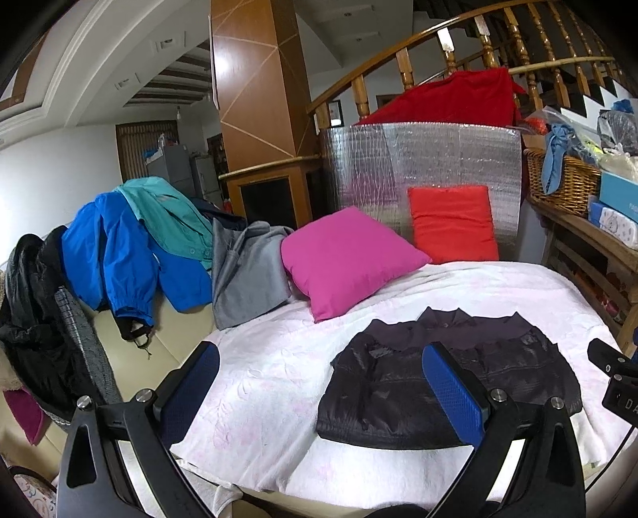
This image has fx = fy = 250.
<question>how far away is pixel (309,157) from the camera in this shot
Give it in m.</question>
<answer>about 1.024 m</answer>
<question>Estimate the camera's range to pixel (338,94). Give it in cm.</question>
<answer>about 103.7 cm</answer>
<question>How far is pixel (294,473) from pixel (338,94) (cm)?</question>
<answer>about 148.4 cm</answer>
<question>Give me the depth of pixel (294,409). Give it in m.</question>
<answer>about 0.426 m</answer>
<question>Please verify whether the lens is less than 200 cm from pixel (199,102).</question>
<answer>no</answer>
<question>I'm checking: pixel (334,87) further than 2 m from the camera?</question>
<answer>no</answer>
